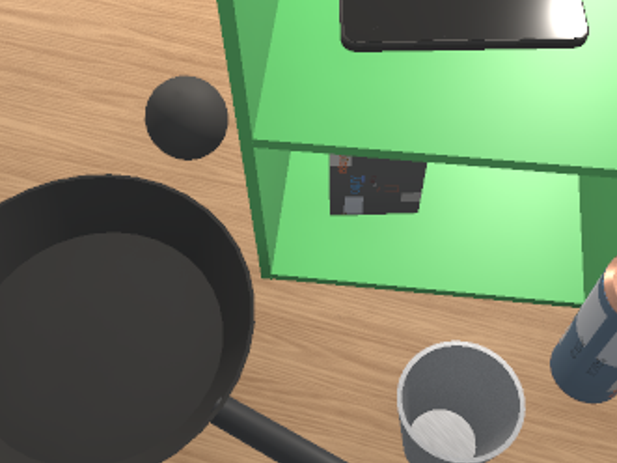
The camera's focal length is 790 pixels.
Query: What distance is the ball seen at (187, 118) from the camera at in meters? Use a full sentence.
Result: The distance between the lens and the ball seen at (187, 118) is 0.614 meters.
Query: how far apart the spot at (446, 251) and the ball seen at (187, 118)
I need it in meters. Use a full sentence.
Result: The vector from the spot at (446, 251) to the ball seen at (187, 118) has a length of 0.223 meters.
Query: quick q: the spot at (496, 294) under 1.3 meters from the cam?
Result: yes
Query: Along the viewing direction, how far away is the spot at (446, 251) in meters? Use a full sentence.
Result: By my estimate, the spot at (446, 251) is 0.607 meters from the camera.
Query: Tell me the distance from the viewpoint to the pan seen at (105, 348). I need it in meters. Use a full sentence.
Result: From the lens, the pan seen at (105, 348) is about 0.576 meters away.
Query: Who's farther from the camera here, the spot at (142, 443) or the spot at (226, 208)? Use a full sentence.
Result: Of the spot at (142, 443) and the spot at (226, 208), the one farther from the camera is the spot at (226, 208).
Query: What distance is the phone seen at (461, 4) from the camera at in meters? Use a full sentence.
Result: Measured from the camera, the phone seen at (461, 4) is 0.498 meters away.
Query: I'd like the distance from the camera to the spot at (535, 379). I need it in meters. Use a full sentence.
Result: The distance between the lens and the spot at (535, 379) is 0.560 meters.
